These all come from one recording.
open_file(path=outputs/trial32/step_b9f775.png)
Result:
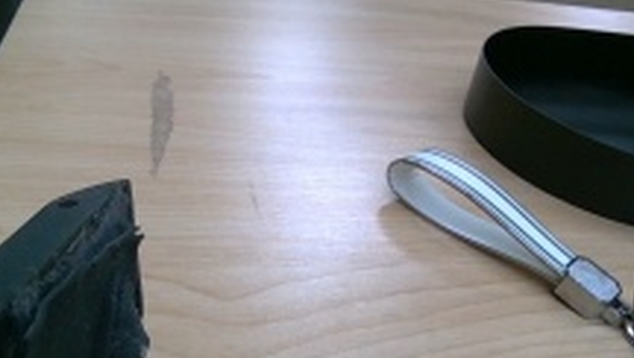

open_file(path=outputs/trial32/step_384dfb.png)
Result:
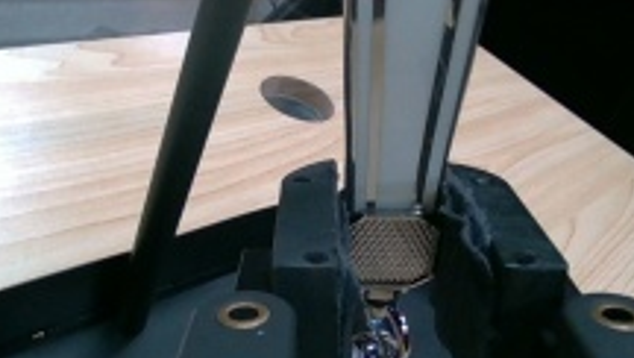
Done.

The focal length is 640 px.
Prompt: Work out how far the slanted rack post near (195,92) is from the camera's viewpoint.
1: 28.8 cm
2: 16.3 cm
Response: 2: 16.3 cm

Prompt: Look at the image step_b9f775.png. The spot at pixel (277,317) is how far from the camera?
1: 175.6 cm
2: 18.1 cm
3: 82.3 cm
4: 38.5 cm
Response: 2: 18.1 cm

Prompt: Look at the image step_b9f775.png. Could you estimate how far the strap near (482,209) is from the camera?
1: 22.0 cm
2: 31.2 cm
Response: 1: 22.0 cm

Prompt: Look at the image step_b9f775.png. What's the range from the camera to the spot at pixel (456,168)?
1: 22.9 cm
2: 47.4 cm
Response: 1: 22.9 cm

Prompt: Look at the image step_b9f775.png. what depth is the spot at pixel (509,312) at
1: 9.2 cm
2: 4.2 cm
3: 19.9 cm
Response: 3: 19.9 cm

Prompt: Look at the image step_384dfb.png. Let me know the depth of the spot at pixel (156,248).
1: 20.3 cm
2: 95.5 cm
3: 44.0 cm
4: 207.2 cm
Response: 1: 20.3 cm

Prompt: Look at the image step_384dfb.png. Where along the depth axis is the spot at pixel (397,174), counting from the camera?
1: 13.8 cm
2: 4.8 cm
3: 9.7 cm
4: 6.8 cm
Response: 3: 9.7 cm

